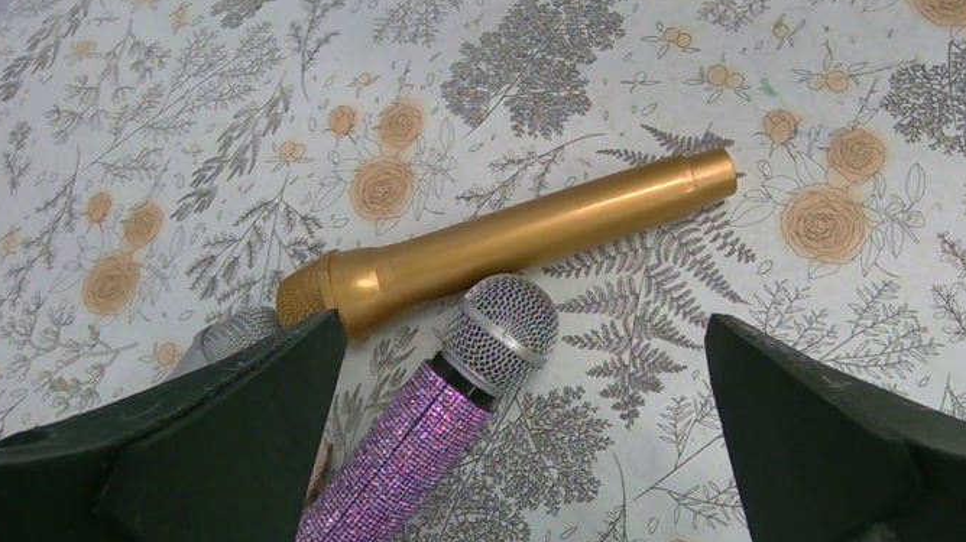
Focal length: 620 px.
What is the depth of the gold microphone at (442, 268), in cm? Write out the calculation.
Real size ≈ 23.0 cm
Edge pixels: (277, 314), (736, 187)
Size in the image = √((736 - 277)² + (314 - 187)²) = 476 px
Depth = focal length × real size / size in the image = 620 × 23.0 / 476 = 30.0 cm
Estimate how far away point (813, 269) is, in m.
0.299
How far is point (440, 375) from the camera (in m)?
0.278
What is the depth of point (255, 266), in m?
0.362
